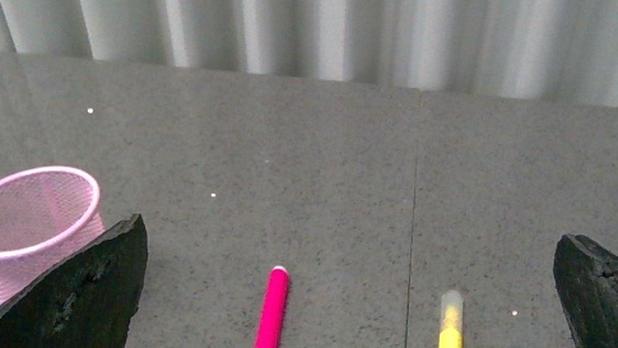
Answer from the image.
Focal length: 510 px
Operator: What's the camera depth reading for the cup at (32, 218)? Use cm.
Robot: Roughly 36.7 centimetres.
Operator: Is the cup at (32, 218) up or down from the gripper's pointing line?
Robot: The gripper should go down.
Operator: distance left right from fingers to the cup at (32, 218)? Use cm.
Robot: Roughly 21.1 centimetres left for the cup at (32, 218).
